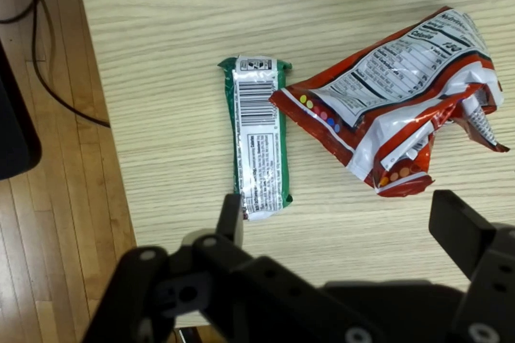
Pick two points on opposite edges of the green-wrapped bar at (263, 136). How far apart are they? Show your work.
Physical span ≈ 12.2 cm
Opposite edges: (253, 57), (273, 214)
Span in the image = √((273 − 253)² + (214 − 57)²) = 158 px
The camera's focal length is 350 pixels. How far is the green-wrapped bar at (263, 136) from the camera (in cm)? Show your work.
Depth = focal length × physical span / span in the image = 350 × 12.2 / 158 = 27.0 cm
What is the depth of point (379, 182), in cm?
19.9
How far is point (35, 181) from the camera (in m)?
1.07
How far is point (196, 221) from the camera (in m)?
0.30
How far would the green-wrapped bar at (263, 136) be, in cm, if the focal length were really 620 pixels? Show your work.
Depth = focal length × physical span / span in the image = 620 × 12.2 / 158 = 47.9 cm
